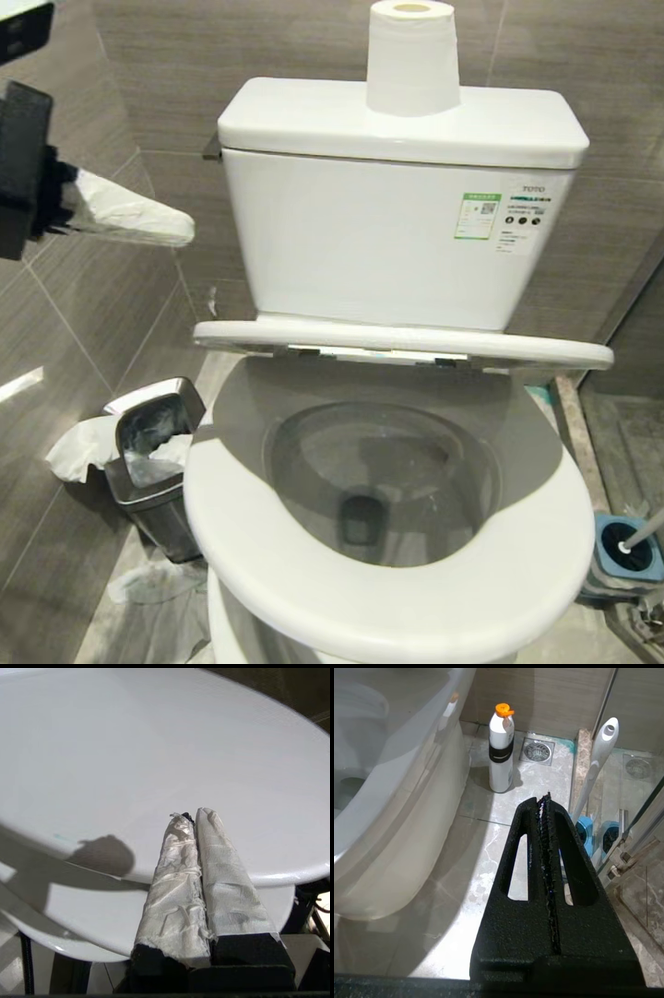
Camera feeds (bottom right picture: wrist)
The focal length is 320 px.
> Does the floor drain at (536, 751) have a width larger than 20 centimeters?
No.
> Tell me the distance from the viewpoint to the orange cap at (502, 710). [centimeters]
68.0
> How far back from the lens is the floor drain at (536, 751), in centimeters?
99.1
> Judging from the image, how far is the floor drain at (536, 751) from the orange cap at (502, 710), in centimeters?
32.8
